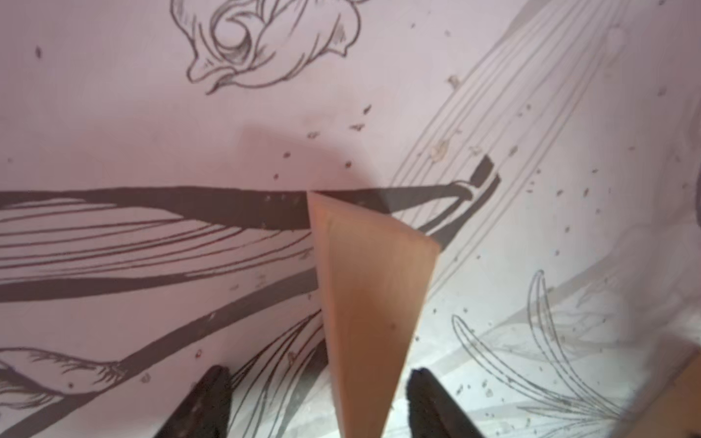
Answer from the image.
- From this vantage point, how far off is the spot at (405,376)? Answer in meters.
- roughly 0.108 m
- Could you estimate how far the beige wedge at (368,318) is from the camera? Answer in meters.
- roughly 0.071 m
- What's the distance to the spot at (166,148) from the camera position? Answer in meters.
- roughly 0.083 m
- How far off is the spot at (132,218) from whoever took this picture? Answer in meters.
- roughly 0.084 m
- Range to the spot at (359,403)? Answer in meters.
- roughly 0.075 m
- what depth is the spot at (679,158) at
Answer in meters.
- roughly 0.117 m
